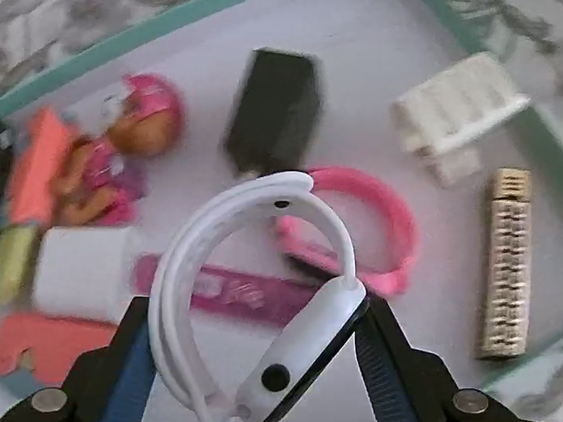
Does the white smartwatch surpass 0.1 m in width?
Options: No | Yes
=> No
Which is closest to the camera between the tray and the white smartwatch?
Options: the white smartwatch | the tray
=> the white smartwatch
